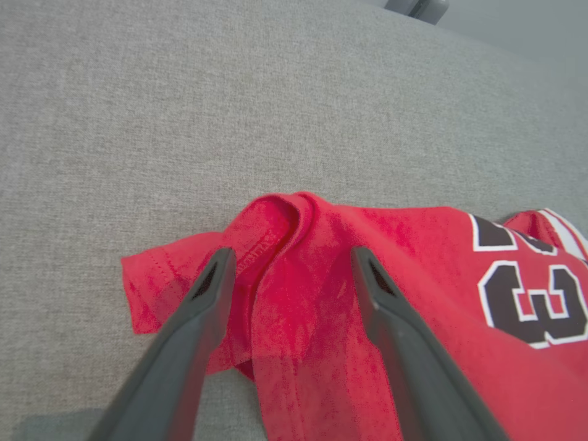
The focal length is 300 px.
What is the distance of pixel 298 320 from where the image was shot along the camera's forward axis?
0.393 ft

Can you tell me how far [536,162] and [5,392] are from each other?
356 millimetres

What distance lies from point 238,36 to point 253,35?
0.035 ft

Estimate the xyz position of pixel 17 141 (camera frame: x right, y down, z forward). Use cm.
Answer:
(-12.9, -3.7, 13.9)

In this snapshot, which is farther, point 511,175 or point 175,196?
point 511,175

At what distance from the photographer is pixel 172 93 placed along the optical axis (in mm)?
168

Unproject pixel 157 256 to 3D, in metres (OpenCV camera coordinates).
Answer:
(-0.056, 0.015, 0.125)

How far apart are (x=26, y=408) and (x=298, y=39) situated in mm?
245

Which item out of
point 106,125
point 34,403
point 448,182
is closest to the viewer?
point 34,403

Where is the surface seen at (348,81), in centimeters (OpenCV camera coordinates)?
(3.8, -9.6, 20.8)

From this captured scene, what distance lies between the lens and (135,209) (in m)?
0.144

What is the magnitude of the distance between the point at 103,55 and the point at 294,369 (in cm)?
18.9

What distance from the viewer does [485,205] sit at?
0.207 m

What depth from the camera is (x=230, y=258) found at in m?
0.096

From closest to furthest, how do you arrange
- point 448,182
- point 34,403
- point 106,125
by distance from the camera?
point 34,403, point 106,125, point 448,182

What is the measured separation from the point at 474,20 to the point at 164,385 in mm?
736

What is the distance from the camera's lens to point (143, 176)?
150 mm

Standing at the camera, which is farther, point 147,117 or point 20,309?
point 147,117

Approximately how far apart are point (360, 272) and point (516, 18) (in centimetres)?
72.0

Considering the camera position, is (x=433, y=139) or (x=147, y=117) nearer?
(x=147, y=117)

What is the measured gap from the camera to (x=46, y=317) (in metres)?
0.125

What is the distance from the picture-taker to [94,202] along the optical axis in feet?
0.461

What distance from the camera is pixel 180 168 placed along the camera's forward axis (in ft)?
0.511
